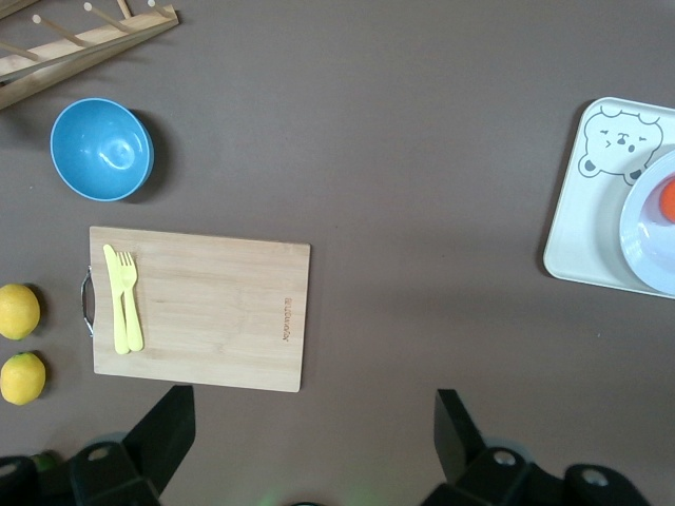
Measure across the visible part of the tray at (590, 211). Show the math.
Physical size: about 26.9 cm
Opposite edges: (607, 287), (639, 103)
Size in pixels = sqrt((639 - 607)^2 + (287 - 103)^2) = 187 px
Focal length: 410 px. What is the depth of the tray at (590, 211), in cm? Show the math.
Distance from the camera = focal length * physical size / size in pixels = 410 * 26.9 / 187 = 59.0 cm
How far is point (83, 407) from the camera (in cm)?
67.1
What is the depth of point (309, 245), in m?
0.610
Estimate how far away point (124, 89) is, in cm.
57.8
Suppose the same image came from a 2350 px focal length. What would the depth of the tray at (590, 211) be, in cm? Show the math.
Distance from the camera = focal length * physical size / size in pixels = 2350 * 26.9 / 187 = 338.0 cm
